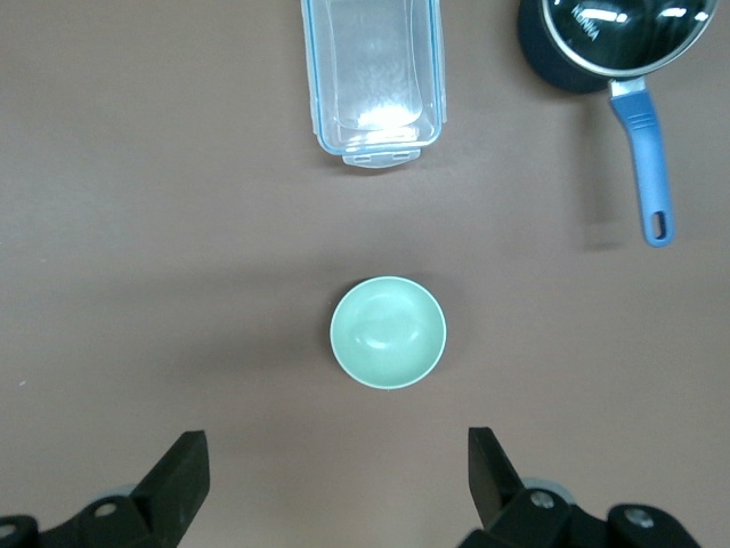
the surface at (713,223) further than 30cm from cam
Yes.
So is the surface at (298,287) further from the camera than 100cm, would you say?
No.
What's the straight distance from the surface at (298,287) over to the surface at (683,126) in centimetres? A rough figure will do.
51cm.
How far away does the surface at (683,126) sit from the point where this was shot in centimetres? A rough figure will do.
52cm.
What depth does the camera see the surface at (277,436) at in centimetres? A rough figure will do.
59cm.
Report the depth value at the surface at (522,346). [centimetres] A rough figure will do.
57cm.
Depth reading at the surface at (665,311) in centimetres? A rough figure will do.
56cm.
